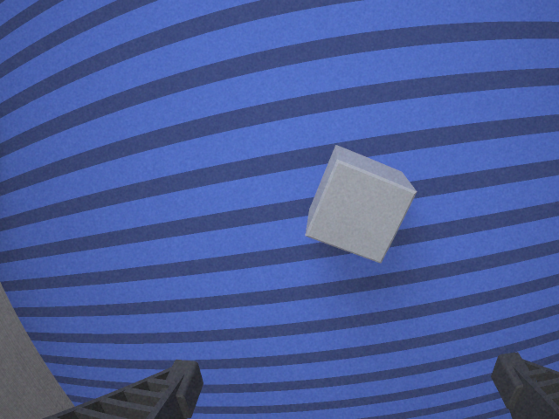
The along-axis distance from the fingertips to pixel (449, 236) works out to 4.1 inches.
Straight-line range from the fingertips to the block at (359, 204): 2.9 inches.
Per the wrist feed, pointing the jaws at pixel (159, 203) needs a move up.
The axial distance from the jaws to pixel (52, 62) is 4.2 inches.
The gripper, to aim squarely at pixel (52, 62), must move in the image up.
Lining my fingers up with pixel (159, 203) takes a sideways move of 3.9 inches to the left.
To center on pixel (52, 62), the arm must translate left.
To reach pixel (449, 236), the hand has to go right.
